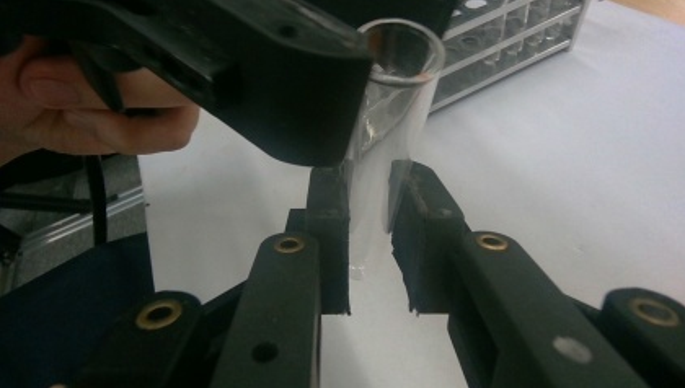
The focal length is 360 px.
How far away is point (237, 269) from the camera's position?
23.7cm

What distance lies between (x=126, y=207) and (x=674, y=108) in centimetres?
131.3

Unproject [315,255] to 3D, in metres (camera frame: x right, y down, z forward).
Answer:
(-0.005, 0.012, 0.069)

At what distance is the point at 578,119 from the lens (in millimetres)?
270

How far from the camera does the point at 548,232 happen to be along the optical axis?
0.22 metres

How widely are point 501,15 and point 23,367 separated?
1.392 feet

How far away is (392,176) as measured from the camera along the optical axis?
8.0cm

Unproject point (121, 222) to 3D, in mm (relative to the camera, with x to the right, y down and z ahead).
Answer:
(-703, 91, 1125)

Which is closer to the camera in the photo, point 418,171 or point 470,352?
point 470,352

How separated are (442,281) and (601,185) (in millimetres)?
213

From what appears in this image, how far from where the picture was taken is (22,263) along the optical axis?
1106mm

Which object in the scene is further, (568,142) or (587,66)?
(587,66)

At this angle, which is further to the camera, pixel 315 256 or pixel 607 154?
pixel 607 154

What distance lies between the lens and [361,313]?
0.674 feet

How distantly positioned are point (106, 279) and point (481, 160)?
0.31 meters

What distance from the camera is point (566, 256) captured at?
0.675 ft

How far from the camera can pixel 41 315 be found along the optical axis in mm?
265

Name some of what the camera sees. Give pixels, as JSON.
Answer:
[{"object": "clear test tube", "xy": [382, 154]}]
